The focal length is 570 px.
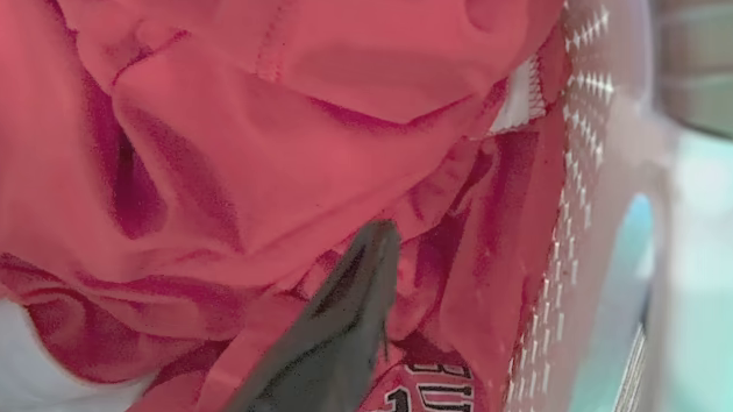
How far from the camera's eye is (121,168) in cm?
19.0

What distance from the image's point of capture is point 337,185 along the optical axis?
0.160m

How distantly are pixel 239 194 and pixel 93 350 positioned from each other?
90mm

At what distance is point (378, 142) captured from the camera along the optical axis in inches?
6.09

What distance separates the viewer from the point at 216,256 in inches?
7.32

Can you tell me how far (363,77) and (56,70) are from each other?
0.093 metres

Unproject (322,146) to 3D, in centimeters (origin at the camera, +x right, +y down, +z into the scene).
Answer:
(-1.1, -1.6, 15.5)

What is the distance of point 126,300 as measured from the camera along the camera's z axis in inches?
8.16

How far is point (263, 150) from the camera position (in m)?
0.158

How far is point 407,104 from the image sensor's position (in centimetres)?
14.6

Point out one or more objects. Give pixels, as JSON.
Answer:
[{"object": "jersey", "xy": [171, 73]}]

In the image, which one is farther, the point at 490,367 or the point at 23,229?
the point at 23,229

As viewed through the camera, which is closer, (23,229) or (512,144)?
(512,144)

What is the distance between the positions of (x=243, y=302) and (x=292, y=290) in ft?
0.058

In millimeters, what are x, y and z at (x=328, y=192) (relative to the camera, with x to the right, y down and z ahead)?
(-10, -4, 161)

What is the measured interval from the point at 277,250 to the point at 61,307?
0.281 feet

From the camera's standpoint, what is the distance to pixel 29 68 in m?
0.180
